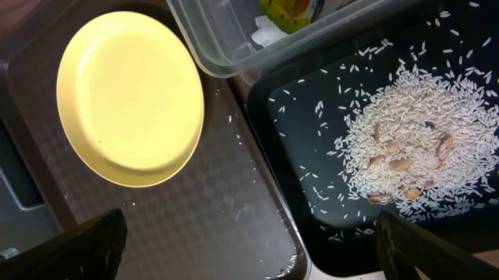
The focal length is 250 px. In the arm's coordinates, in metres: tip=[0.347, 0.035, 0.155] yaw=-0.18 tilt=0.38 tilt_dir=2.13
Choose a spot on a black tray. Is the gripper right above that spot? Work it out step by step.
Black tray: at (344, 259)
Going straight down, the gripper lands at: (290, 150)
Offset right in the image ≈ 0.057 m
Offset up in the image ≈ -0.105 m
Image right, in the arm's axes = (cos(yaw), sin(yaw)) = (cos(-0.18), sin(-0.18)) = (0.984, -0.179)
Image up, in the arm's axes = (-sin(yaw), cos(yaw)) = (0.179, 0.984)
Move = offset right · image right + offset up · image up = 0.057 · (0.984, -0.179) + (-0.105) · (0.179, 0.984) = (0.037, -0.114) m
New position = tip + move = (0.347, 0.035) + (0.037, -0.114) = (0.384, -0.079) m
Distance to move = √(0.037² + (-0.114)²) = 0.120 m
Lined up (within 0.02 m)? 0.120 ≥ 0.02, so no
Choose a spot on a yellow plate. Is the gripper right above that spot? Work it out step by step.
Yellow plate: at (130, 105)
Going straight down, the gripper lands at: (290, 150)
Offset right in the image ≈ -0.181 m
Offset up in the image ≈ 0.042 m
Image right, in the arm's axes = (cos(yaw), sin(yaw)) = (cos(-0.18), sin(-0.18)) = (0.984, -0.179)
Image up, in the arm's axes = (-sin(yaw), cos(yaw)) = (0.179, 0.984)
Move = offset right · image right + offset up · image up = -0.181 · (0.984, -0.179) + 0.042 · (0.179, 0.984) = (-0.171, 0.074) m
New position = tip + move = (0.347, 0.035) + (-0.171, 0.074) = (0.176, 0.109) m
Distance to move = √((-0.171)² + 0.074²) = 0.186 m
Lined up (within 0.02 m)? 0.186 ≥ 0.02, so no
